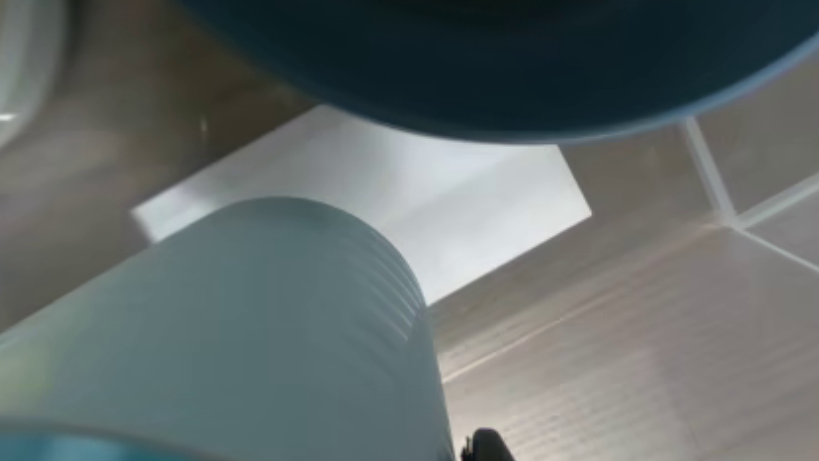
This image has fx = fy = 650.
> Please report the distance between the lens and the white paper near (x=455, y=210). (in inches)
That's 8.0 in.
